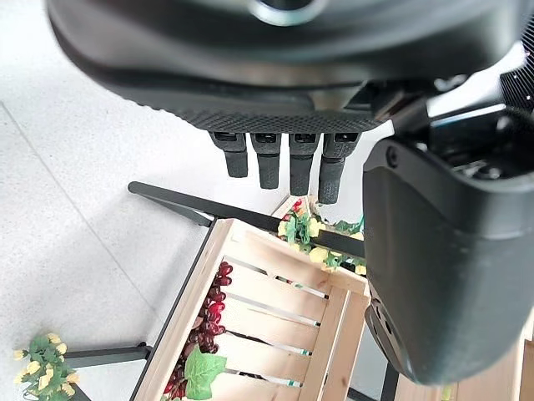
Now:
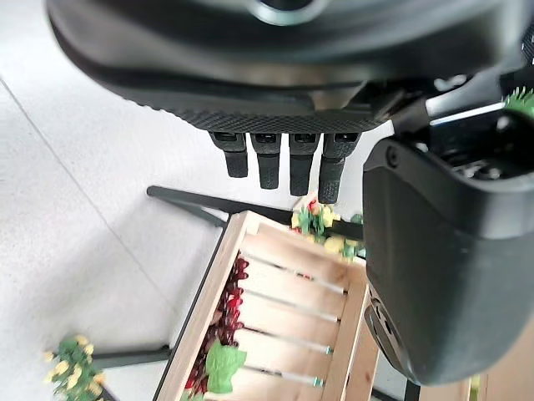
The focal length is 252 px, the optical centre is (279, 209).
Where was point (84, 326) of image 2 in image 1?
[57, 324]
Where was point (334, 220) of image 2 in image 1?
[320, 230]
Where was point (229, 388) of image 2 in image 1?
[207, 394]
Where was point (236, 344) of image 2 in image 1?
[216, 349]
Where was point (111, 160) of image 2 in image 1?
[91, 154]
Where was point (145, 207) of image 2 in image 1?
[126, 204]
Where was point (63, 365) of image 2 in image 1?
[34, 365]
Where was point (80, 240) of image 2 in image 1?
[55, 236]
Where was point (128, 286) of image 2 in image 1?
[104, 285]
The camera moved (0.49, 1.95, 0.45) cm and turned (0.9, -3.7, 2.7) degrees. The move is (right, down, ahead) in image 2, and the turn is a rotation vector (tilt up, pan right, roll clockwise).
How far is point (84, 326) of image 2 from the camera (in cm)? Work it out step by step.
Same point in image 1: (57, 324)
Lens distortion: small
Without the rotation = (57, 324) rotated by (-0.9, 3.7, -2.7) degrees = (88, 332)
Disparity in y = 332 - 326 = 6 px, too small to triangulate
Estimated depth ≈ 59.9 cm
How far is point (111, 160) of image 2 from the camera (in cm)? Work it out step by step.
Same point in image 1: (91, 154)
Lens distortion: small
Without the rotation = (91, 154) rotated by (-0.9, 3.7, -2.7) degrees = (114, 169)
Disparity in y = 169 - 160 = 9 px, too small to triangulate
Estimated depth ≈ 61.2 cm
